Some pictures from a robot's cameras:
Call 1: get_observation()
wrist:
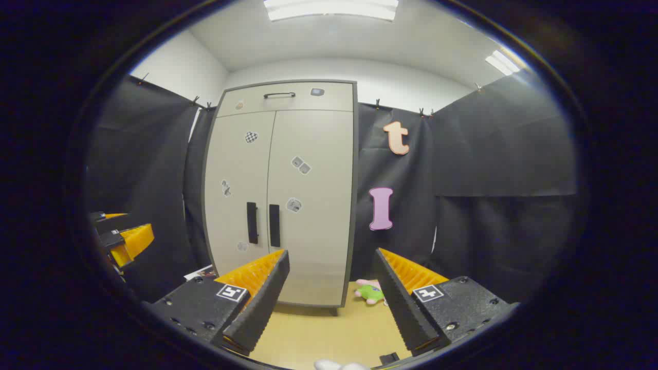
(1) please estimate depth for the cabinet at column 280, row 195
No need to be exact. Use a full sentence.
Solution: The cabinet at column 280, row 195 appears at a camera distance of 48 cm.
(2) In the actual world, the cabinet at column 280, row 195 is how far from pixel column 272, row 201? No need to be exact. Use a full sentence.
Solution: The vector from the cabinet at column 280, row 195 to pixel column 272, row 201 has a length of 3 cm.
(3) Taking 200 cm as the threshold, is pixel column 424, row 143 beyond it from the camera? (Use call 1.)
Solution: No.
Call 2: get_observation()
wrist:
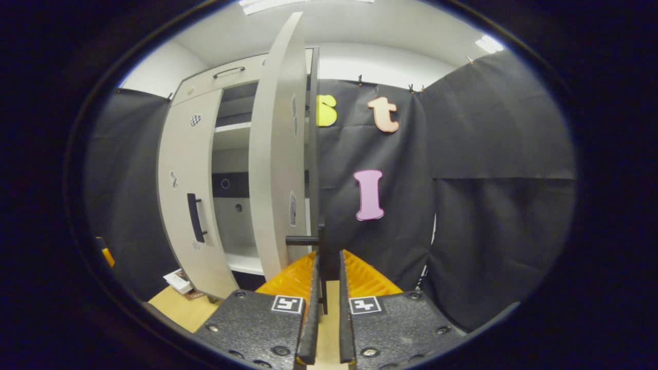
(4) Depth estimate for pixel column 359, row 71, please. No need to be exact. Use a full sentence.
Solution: Pixel column 359, row 71 lies at roughly 92 cm from the camera.
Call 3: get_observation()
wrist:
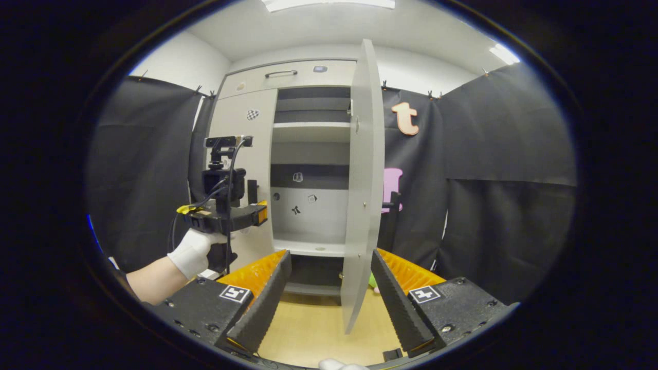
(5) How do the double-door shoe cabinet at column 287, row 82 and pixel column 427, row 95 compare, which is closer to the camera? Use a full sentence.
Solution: Between the double-door shoe cabinet at column 287, row 82 and pixel column 427, row 95, the one that comes first in depth is the double-door shoe cabinet at column 287, row 82.
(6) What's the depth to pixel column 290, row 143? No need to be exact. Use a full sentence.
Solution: Pixel column 290, row 143 is at a depth of 74 cm.
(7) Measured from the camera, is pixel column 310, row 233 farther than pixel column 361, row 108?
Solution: Yes.
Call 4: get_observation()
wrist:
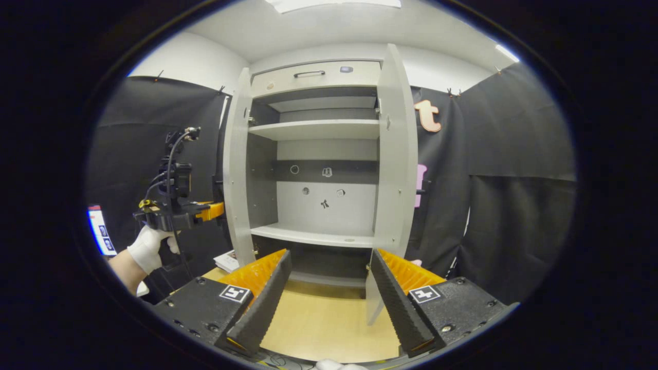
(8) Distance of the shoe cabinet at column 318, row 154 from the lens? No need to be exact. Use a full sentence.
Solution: From the viewpoint of this photo, the shoe cabinet at column 318, row 154 is 83 cm away.
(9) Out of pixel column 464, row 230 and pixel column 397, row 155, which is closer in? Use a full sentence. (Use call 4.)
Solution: Of pixel column 464, row 230 and pixel column 397, row 155, the camera is closer to pixel column 397, row 155.
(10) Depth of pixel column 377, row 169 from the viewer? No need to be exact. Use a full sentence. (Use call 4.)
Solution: In camera coordinates, pixel column 377, row 169 has a depth of 79 cm.
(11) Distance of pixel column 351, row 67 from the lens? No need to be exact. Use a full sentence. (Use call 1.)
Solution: Measured from the camera, pixel column 351, row 67 is 116 cm away.
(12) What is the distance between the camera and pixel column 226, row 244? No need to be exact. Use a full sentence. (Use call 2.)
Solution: The distance between the lens and pixel column 226, row 244 is 65 cm.
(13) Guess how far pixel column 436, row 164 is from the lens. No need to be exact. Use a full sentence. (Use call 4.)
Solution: The depth of pixel column 436, row 164 is 94 cm.
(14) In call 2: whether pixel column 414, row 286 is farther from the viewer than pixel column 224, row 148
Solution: Yes.
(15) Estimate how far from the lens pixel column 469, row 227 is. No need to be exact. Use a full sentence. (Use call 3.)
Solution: From where the picture was taken, pixel column 469, row 227 is about 75 cm away.
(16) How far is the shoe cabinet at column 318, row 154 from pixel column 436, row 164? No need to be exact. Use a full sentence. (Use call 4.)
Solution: Measured in 3D, the distance from the shoe cabinet at column 318, row 154 to pixel column 436, row 164 is 78 cm.
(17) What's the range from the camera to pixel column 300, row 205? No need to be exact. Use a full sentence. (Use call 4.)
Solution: Pixel column 300, row 205 appears at a camera distance of 88 cm.
